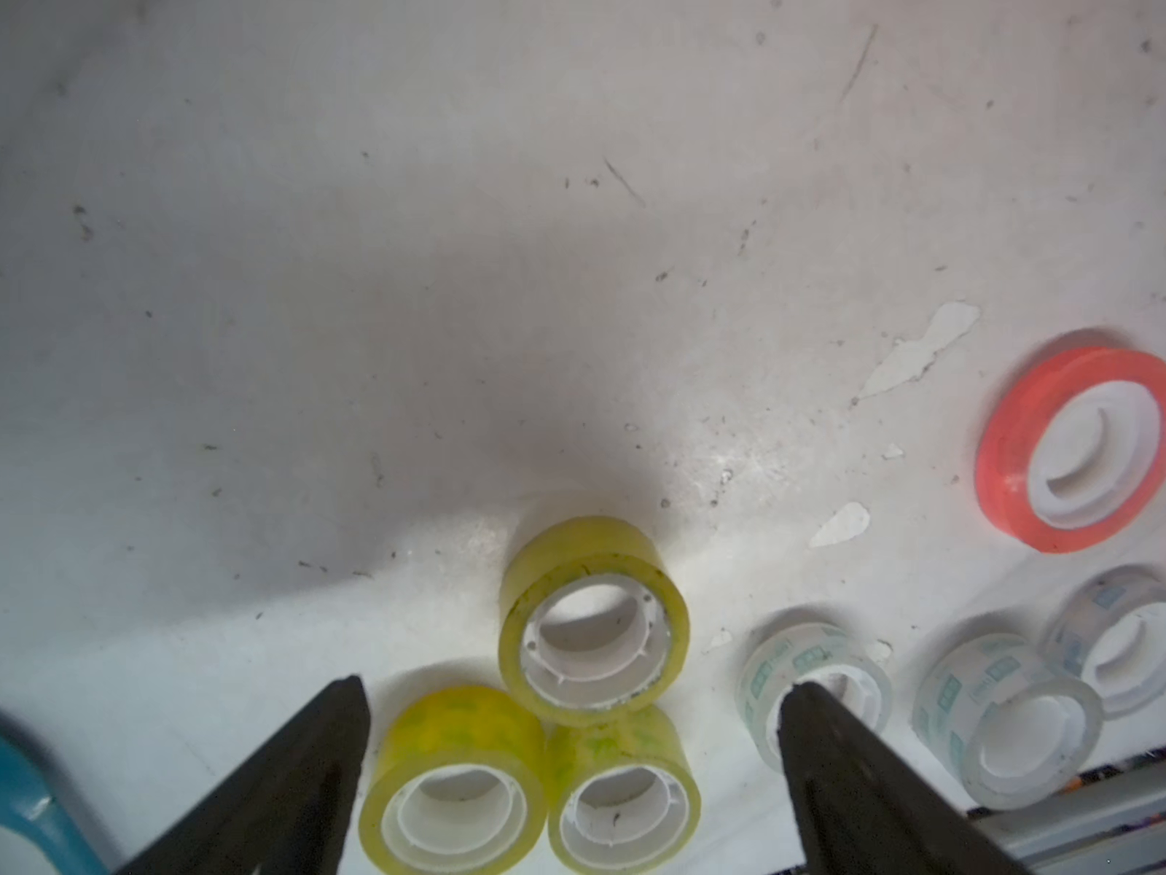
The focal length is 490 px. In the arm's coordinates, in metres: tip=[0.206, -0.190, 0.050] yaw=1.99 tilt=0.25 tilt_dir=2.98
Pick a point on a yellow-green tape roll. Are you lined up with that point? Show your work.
Yellow-green tape roll: pixel (624, 794)
Where the gripper would land: (562, 593)
Gap right in the picture: about 0.019 m
Gap up in the picture: about -0.066 m
Picture right, in the arm's axes = (cos(yaw), sin(yaw)) = (cos(1.99), sin(1.99)) = (-0.407, 0.913)
Picture up, in the arm's axes = (-sin(yaw), cos(yaw)) = (-0.913, -0.407)
Move = gap right * picture right + gap up * picture up = 0.019 * (-0.407, 0.913) + (-0.066) * (-0.913, -0.407) = (0.053, 0.044) m
New position = tip + move = (0.206, -0.190) + (0.053, 0.044) = (0.259, -0.146) m
Distance to move = sqrt(0.053^2 + 0.044^2) = 0.069 m
Lined up (within 0.02 m)? 0.069 >= 0.02, so no
